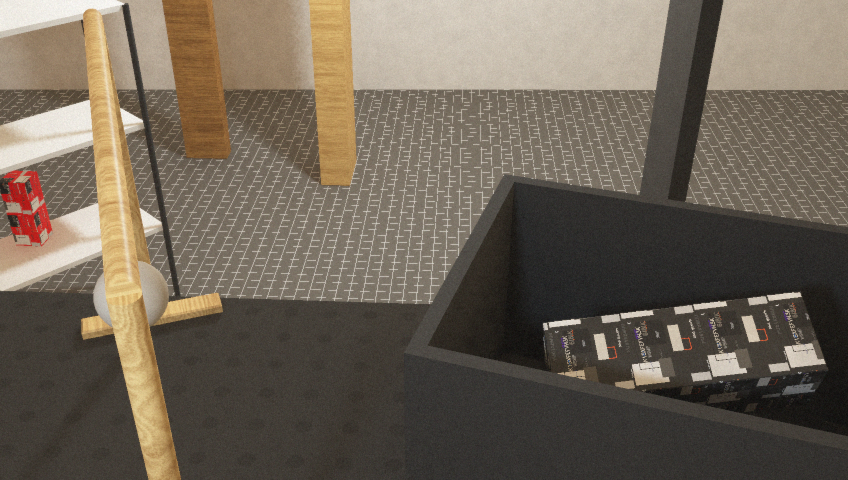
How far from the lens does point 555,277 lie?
88.5 cm

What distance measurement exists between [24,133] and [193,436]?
5.225ft

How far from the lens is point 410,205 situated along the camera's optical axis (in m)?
3.14

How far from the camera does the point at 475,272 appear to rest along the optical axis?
742mm

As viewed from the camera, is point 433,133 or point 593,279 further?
point 433,133

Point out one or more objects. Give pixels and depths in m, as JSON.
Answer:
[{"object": "box", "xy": [698, 352], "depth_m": 0.673}]

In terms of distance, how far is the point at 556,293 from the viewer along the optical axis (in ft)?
2.94

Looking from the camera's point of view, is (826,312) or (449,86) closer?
(826,312)

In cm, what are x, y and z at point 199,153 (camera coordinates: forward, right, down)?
(345.6, -91.4, -35.2)

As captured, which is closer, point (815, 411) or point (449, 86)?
point (815, 411)

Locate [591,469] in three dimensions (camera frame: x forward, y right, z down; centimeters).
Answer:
(61.4, 12.1, 16.6)

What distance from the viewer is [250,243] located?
9.554ft

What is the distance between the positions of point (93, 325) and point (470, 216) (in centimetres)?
216.9

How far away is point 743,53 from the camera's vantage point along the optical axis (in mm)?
4042

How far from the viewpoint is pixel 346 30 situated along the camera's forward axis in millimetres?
3041

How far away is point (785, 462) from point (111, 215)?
0.45 m

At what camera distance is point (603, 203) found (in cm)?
82.4

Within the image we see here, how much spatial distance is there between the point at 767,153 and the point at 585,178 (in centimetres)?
82.8
